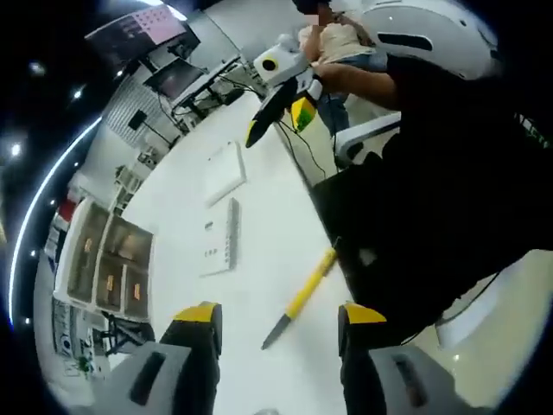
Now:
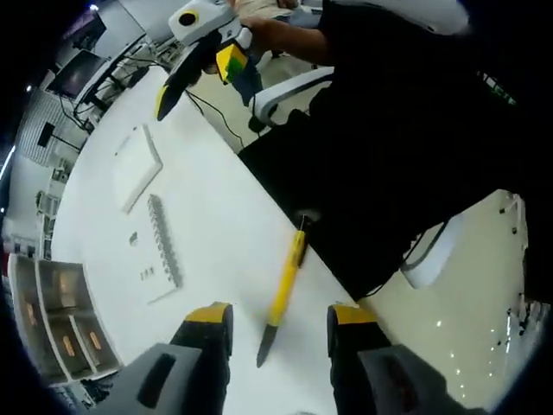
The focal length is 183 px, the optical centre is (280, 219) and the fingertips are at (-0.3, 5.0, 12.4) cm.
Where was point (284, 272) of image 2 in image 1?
[310, 277]
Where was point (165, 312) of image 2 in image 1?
[210, 286]
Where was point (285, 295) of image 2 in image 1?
[306, 294]
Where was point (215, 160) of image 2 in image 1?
[287, 185]
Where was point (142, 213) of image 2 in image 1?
[221, 209]
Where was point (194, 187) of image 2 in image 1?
[267, 201]
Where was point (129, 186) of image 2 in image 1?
[215, 187]
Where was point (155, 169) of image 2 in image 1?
[240, 180]
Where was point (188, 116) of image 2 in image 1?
[274, 146]
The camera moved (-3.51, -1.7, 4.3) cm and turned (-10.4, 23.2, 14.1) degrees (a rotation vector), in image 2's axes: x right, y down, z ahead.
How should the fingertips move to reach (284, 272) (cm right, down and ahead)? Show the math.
In image 1: (310, 277)
Lens distortion: too large to triangulate
Depth: about 13.8 cm
Right of the camera = (x - centre x) * depth / focal length = (284 - 280) * 13.8 / 183 = 0.3 cm
Down from the camera = (y - centre y) * depth / focal length = (272 - 219) * 13.8 / 183 = 4.0 cm
Offset = (right, down, depth) - fingertips = (0.3, 4.0, 13.8) - (-0.3, 5.0, 12.4) = (0.6, -1.0, 1.4) cm
Is that point where the fingertips would close? maybe
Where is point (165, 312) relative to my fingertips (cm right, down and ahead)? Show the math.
In image 1: (210, 286)
Lens distortion: too large to triangulate
Depth: about 15.6 cm
Right of the camera: about -12.9 cm
Down from the camera: about 10.5 cm
Offset = (right, down, depth) - fingertips = (-12.9, 10.5, 15.6) - (-0.3, 5.0, 12.4) = (-12.6, 5.5, 3.2) cm
Is that point where the fingertips would close? no
